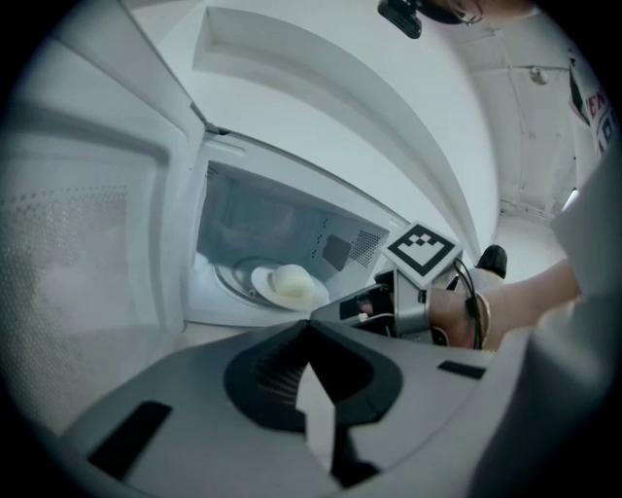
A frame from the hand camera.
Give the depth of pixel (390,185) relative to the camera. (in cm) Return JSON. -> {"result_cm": 61.9}
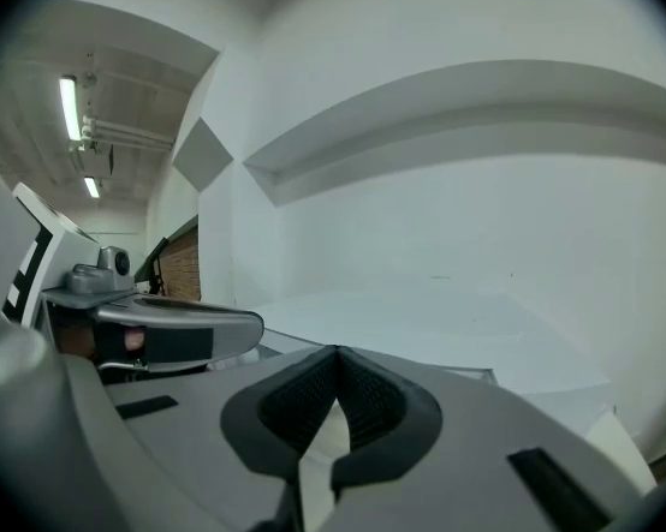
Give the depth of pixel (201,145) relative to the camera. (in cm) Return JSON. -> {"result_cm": 53.4}
